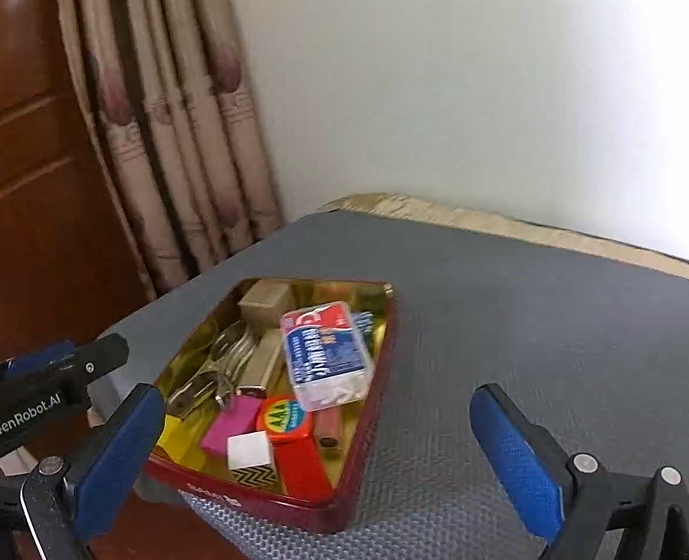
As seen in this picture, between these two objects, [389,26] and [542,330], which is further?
[389,26]

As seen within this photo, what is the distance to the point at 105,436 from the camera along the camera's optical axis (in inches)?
2.74

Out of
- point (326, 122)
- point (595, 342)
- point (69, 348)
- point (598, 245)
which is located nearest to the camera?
point (69, 348)

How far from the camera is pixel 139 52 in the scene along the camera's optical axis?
1.886 feet

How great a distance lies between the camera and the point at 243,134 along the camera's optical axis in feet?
2.675

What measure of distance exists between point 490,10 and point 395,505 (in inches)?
24.75

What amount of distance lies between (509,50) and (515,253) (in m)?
0.312

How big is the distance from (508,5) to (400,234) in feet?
1.372

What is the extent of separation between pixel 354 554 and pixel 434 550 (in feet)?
0.167

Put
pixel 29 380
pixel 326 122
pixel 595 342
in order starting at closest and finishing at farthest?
pixel 29 380
pixel 595 342
pixel 326 122

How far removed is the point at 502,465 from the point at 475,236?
0.485 meters

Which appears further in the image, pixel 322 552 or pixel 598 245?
pixel 598 245

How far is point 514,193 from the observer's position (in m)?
0.554

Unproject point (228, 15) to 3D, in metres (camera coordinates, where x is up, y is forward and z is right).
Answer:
(0.650, 0.680, -0.270)

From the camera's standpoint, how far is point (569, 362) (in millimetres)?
289

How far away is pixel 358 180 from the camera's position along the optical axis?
29.56 inches

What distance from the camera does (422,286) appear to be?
0.437 m

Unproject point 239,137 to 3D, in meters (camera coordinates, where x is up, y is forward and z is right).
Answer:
(0.349, 0.813, -0.252)

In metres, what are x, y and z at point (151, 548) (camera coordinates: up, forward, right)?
(-0.644, 0.594, -0.443)

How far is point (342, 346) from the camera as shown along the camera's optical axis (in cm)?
26.8

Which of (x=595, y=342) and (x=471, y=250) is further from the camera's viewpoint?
(x=471, y=250)

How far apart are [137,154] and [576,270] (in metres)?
0.822

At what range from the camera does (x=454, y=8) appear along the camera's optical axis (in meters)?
0.442
